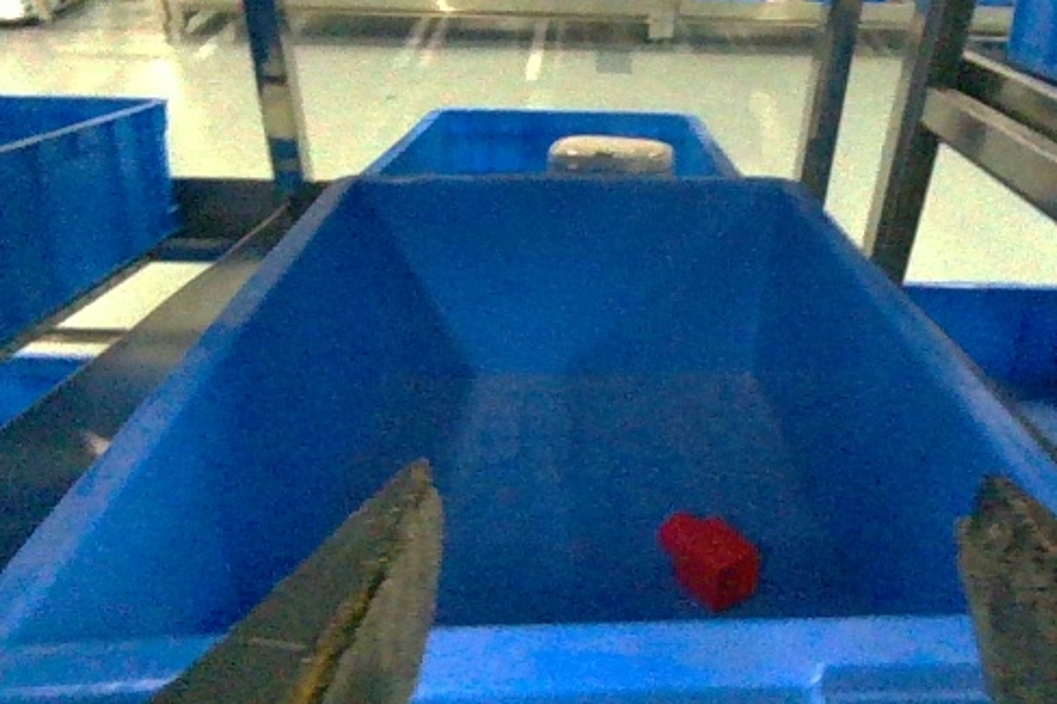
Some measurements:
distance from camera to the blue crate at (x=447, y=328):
27.8 inches
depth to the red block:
18.7 inches
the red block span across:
2.4 inches
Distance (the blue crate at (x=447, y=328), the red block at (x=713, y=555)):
12.7 inches
